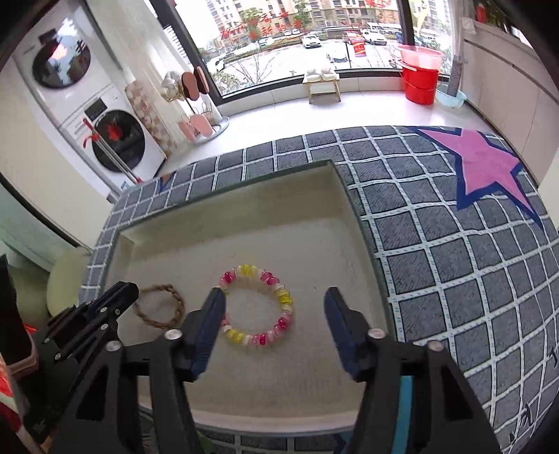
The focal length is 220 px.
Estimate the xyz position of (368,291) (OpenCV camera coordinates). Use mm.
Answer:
(70, 40, 145)

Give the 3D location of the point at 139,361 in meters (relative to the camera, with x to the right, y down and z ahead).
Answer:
(-0.052, 0.048, 0.061)

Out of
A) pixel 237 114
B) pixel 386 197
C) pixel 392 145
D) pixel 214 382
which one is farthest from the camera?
pixel 237 114

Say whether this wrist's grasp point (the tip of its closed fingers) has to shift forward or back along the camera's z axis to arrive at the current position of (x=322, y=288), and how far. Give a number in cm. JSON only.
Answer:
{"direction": "forward", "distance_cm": 3.2}

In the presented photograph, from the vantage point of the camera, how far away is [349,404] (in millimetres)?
109

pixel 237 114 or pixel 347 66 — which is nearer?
pixel 347 66

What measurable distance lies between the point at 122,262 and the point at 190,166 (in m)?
0.182

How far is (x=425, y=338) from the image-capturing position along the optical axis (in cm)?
11.6

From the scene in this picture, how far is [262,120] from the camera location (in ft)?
4.761

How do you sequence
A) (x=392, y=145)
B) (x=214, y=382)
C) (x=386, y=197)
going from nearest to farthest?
(x=214, y=382) → (x=386, y=197) → (x=392, y=145)

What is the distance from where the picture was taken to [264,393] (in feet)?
0.423

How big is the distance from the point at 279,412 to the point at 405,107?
1.735 m

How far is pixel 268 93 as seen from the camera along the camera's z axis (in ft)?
4.917

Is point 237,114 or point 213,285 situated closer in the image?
point 213,285

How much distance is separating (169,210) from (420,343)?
0.905 feet

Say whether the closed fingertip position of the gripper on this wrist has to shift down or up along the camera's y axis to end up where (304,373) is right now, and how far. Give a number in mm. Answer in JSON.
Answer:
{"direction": "down", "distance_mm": 60}

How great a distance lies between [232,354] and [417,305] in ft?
0.491

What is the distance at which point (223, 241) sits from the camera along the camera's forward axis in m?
0.213

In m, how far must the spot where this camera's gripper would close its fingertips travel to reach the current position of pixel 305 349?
0.050

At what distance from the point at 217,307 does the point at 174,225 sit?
0.163 metres

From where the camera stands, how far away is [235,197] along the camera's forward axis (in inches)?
8.27

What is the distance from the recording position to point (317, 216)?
7.73 inches

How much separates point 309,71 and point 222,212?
5.393 ft

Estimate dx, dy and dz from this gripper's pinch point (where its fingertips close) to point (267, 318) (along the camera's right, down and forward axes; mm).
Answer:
(-6, 25, 29)

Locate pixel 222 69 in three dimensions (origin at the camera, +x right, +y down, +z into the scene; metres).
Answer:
(-0.438, -1.432, 1.367)

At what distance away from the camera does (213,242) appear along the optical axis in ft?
0.710

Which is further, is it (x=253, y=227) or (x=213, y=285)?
(x=253, y=227)
